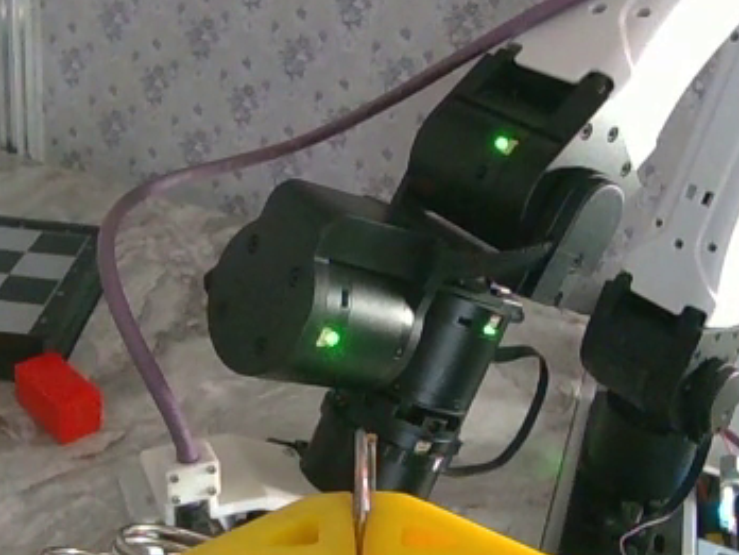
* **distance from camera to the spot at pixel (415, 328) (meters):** 0.307
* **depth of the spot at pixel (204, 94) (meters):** 0.932
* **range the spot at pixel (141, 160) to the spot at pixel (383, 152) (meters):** 0.312
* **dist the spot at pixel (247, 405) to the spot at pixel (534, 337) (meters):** 0.272
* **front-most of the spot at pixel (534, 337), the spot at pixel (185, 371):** spot at pixel (185, 371)
